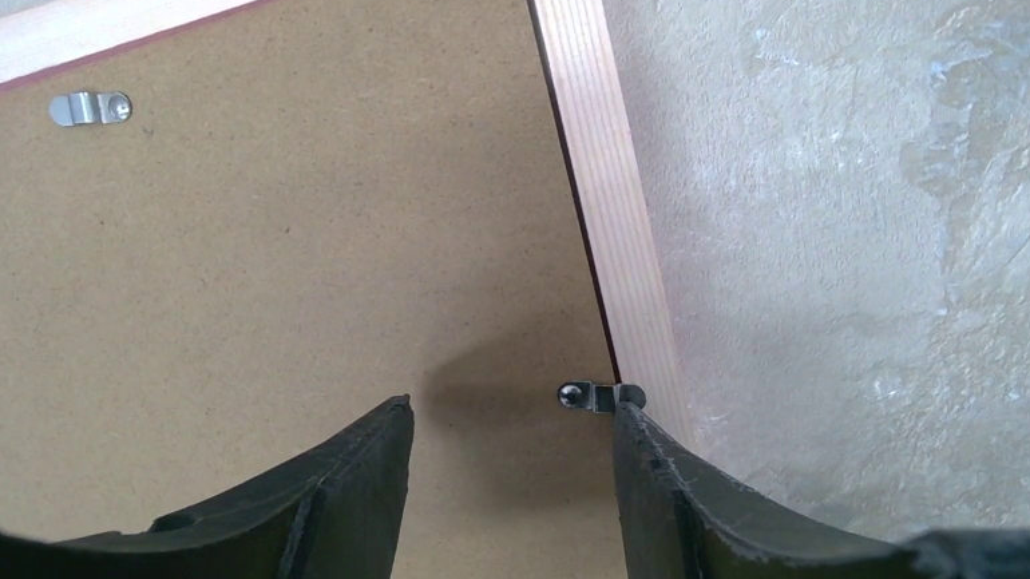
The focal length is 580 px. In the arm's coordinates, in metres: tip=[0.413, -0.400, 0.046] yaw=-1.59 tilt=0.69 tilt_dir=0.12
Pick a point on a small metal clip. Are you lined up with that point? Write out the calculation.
Small metal clip: at (83, 107)
Where the gripper would land, going straight down: (520, 396)
Error right in the image ≈ -0.118 m
Error up in the image ≈ 0.078 m
Image right, in the arm's axes = (cos(yaw), sin(yaw)) = (cos(-1.59), sin(-1.59)) = (-0.019, -1.000)
Image up, in the arm's axes = (-sin(yaw), cos(yaw)) = (1.000, -0.019)
Move = error right × image right + error up × image up = -0.118 × (-0.019, -1.000) + 0.078 × (1.000, -0.019) = (0.080, 0.117) m
New position = tip + move = (0.413, -0.400) + (0.080, 0.117) = (0.493, -0.283) m
Distance to move = √(0.080² + 0.117²) = 0.142 m
Lined up (within 0.02 m)? 0.142 ≥ 0.02, so no
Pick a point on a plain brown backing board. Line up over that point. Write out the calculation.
Plain brown backing board: at (265, 257)
Where the gripper would land, going straight down: (520, 396)
Error right in the image ≈ -0.071 m
Error up in the image ≈ 0.039 m
Image right, in the arm's axes = (cos(yaw), sin(yaw)) = (cos(-1.59), sin(-1.59)) = (-0.019, -1.000)
Image up, in the arm's axes = (-sin(yaw), cos(yaw)) = (1.000, -0.019)
Move = error right × image right + error up × image up = -0.071 × (-0.019, -1.000) + 0.039 × (1.000, -0.019) = (0.040, 0.070) m
New position = tip + move = (0.413, -0.400) + (0.040, 0.070) = (0.453, -0.330) m
Distance to move = √(0.040² + 0.070²) = 0.081 m
Lined up already (within 0.02 m)? 0.081 ≥ 0.02, so no
